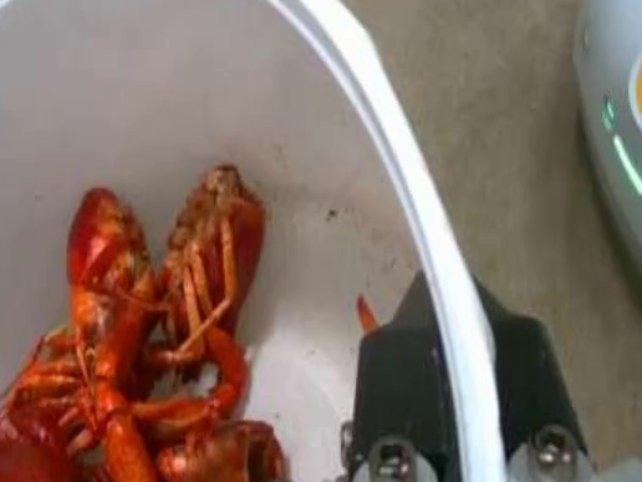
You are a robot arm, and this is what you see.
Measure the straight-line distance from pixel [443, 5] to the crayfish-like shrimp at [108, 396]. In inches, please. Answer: Roughly 32.0 in in a straight line.
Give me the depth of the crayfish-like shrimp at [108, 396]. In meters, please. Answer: 0.216 m or so.
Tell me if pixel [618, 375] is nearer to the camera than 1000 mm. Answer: Yes
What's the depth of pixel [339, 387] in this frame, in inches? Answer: Maybe 8.4 in.
